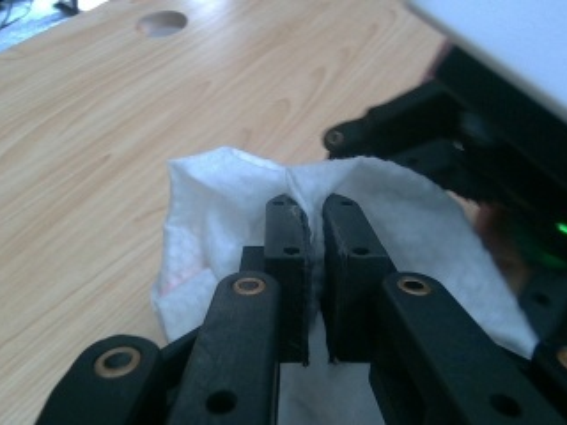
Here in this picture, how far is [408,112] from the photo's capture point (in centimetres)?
10.8

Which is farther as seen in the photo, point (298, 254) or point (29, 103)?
point (29, 103)

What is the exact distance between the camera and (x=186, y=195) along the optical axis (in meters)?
0.12

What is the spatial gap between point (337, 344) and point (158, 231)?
0.539ft

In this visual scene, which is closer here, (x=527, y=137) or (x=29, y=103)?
(x=527, y=137)

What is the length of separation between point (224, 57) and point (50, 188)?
0.17 metres

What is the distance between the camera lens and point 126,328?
18.4 cm

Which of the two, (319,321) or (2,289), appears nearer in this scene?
(319,321)

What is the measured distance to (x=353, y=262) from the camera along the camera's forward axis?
0.07m

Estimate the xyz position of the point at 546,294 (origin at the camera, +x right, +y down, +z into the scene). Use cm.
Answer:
(6.1, 1.9, 9.1)

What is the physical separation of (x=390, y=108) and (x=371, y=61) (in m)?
0.22

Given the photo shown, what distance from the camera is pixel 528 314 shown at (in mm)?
83

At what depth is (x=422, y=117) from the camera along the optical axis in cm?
10.7

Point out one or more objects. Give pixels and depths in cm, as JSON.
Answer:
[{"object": "crumpled white wet wipe", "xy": [225, 193], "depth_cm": 10.6}]

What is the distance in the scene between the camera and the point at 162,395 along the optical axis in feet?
0.19

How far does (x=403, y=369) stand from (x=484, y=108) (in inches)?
2.20

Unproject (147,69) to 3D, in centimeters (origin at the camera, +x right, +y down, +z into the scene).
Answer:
(-11.2, -11.8, 31.3)

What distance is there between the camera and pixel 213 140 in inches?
10.30
